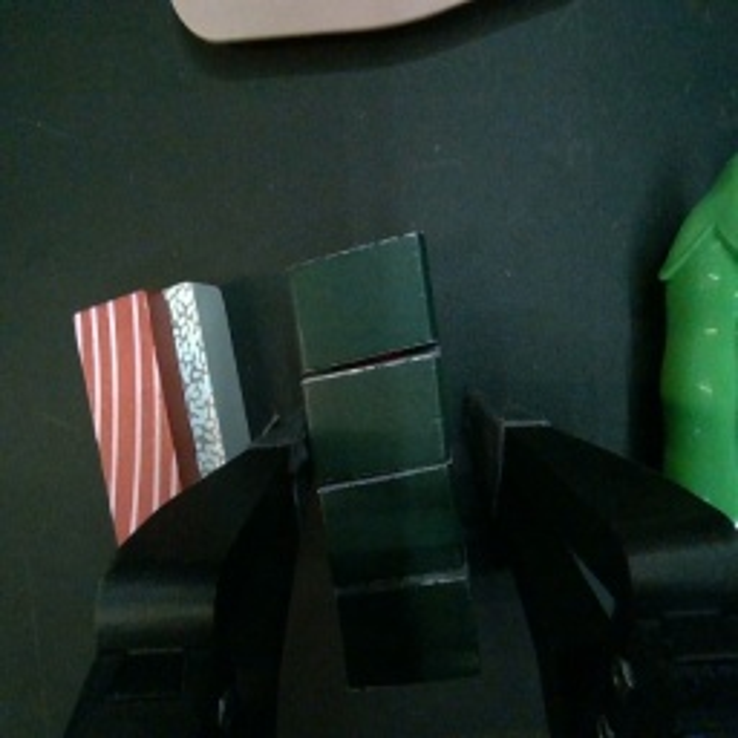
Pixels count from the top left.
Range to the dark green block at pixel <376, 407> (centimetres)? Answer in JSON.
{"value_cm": 12.5}
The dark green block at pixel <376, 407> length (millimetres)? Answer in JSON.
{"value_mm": 36}
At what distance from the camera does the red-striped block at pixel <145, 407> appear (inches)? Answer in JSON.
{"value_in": 5.5}
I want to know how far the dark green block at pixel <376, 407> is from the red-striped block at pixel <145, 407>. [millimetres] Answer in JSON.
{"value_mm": 72}
